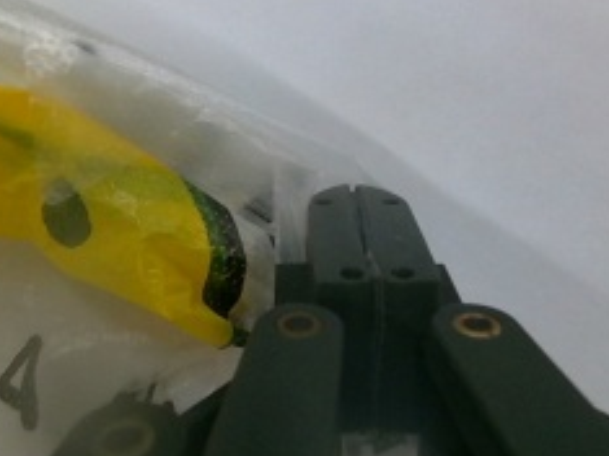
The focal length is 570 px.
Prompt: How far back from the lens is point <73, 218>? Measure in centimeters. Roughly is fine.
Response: 10

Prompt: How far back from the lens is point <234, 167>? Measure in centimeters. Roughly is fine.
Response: 13

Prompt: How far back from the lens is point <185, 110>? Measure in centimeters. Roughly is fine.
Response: 13

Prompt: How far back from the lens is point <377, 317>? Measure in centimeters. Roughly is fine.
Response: 8

